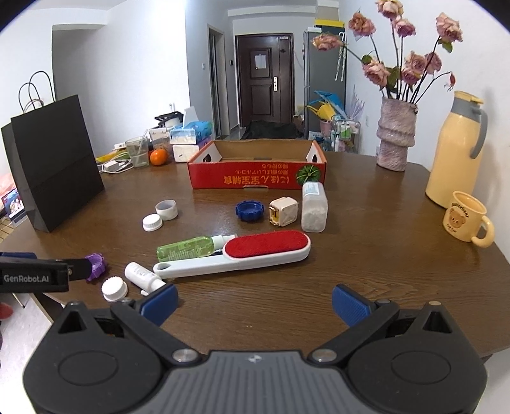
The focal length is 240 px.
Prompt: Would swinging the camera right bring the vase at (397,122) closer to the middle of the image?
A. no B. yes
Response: B

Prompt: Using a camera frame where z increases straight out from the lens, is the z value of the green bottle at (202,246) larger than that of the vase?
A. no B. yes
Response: A

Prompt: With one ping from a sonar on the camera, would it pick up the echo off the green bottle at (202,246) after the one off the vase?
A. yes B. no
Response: B

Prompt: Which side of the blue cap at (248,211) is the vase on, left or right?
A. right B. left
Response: A

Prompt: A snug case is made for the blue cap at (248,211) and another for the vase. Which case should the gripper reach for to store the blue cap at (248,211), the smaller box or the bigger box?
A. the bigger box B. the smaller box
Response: B

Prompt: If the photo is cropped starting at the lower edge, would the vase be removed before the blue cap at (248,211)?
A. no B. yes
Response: A

